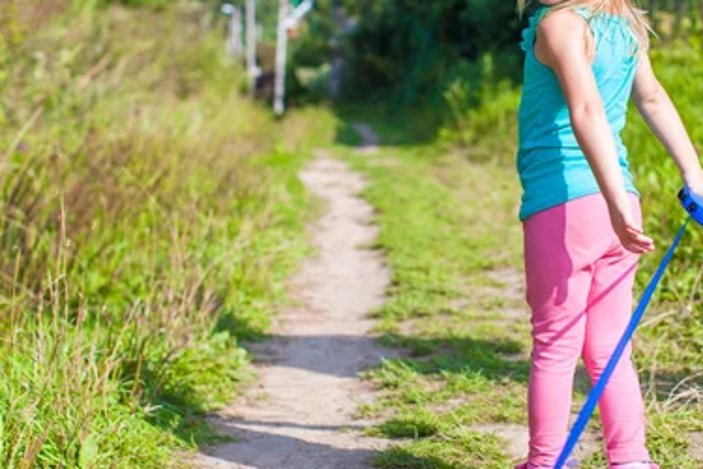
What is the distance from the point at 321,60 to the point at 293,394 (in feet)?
94.8

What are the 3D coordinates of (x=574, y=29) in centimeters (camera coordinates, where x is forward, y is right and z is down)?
(239, 52, -48)

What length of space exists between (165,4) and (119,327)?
42.8ft

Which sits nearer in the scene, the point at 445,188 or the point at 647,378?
the point at 647,378

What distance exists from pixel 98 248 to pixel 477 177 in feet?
14.0

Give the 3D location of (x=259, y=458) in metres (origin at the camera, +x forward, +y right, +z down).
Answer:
(3.10, -0.27, 0.65)

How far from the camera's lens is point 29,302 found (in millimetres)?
4201

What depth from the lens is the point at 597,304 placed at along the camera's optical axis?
2.58 meters

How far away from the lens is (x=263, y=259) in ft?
17.2

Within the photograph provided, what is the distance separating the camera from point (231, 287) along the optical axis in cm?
482

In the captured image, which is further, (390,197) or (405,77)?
(405,77)

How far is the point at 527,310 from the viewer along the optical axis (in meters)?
4.55

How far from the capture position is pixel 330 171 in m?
10.6

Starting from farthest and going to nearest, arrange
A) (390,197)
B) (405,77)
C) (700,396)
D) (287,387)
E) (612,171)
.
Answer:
(405,77)
(390,197)
(287,387)
(700,396)
(612,171)

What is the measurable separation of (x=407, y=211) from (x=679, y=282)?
331cm

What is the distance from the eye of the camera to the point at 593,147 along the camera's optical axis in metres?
2.29

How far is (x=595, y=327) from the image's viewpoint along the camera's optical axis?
8.52 feet

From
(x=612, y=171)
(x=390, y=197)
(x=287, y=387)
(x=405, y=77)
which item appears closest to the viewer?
(x=612, y=171)

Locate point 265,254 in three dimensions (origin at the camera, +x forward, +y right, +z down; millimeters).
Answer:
(5630, -460, 104)

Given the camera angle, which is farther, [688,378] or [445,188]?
[445,188]

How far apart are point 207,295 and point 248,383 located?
1.33 feet

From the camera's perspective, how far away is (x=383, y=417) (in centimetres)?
340

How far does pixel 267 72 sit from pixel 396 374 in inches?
1123
